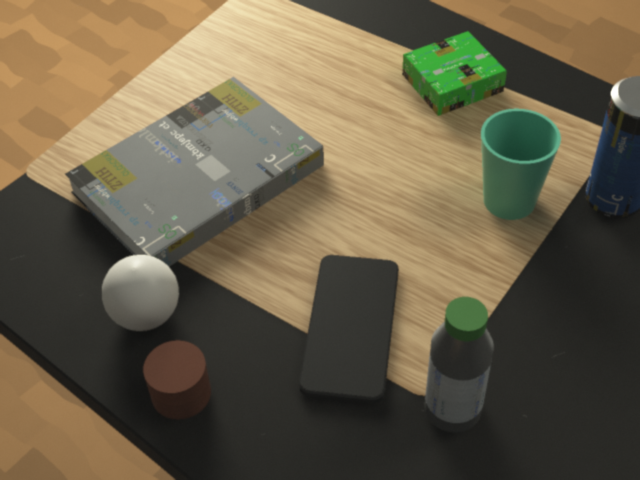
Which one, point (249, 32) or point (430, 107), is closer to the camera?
point (430, 107)

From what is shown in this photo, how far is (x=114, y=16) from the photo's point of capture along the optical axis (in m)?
2.48

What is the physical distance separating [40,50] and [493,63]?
164.9 cm

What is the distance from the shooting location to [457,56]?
1032 millimetres

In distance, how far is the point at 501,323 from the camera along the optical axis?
847 millimetres

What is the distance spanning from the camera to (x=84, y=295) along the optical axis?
2.885 ft

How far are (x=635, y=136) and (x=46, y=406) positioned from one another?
1.25 metres

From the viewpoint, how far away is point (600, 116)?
3.316 ft

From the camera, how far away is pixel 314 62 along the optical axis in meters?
1.08

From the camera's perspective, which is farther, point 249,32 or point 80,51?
point 80,51

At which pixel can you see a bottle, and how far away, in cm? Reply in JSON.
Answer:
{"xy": [459, 366], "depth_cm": 71.0}

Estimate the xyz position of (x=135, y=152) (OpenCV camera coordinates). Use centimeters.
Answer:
(-18.0, -8.5, 95.6)

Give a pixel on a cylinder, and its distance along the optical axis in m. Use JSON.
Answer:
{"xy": [177, 379], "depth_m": 0.772}

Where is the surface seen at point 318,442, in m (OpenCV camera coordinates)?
(-0.001, 0.160, 0.778)

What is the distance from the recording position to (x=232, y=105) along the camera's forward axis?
99.6 centimetres

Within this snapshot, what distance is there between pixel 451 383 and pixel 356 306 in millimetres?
149

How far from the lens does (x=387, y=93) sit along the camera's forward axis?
3.417 feet

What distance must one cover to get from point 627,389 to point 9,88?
6.113 feet

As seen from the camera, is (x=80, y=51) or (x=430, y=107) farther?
(x=80, y=51)
